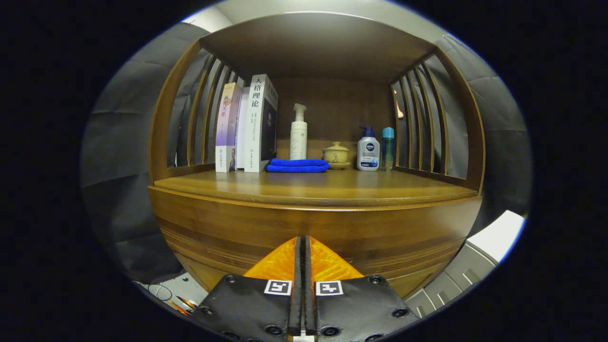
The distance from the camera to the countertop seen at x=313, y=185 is 8.0 inches.
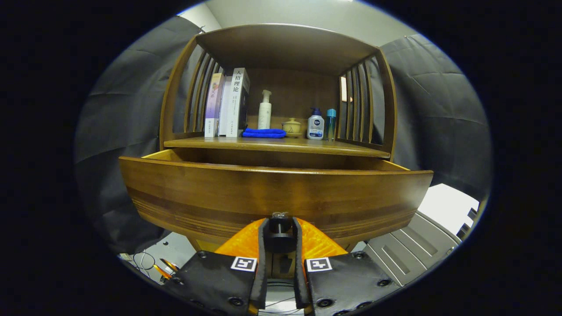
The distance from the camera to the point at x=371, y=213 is 6.4 inches.
